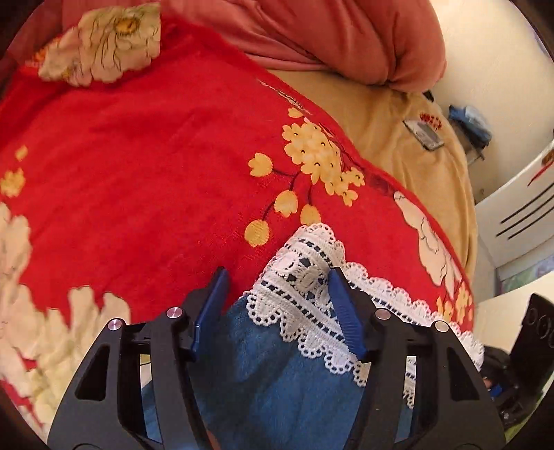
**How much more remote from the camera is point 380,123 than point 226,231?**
around 129 millimeters

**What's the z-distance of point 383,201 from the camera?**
around 162 millimeters

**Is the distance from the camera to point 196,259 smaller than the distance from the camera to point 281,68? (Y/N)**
Y

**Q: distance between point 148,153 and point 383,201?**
around 185 millimeters

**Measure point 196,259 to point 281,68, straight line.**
around 279 millimeters

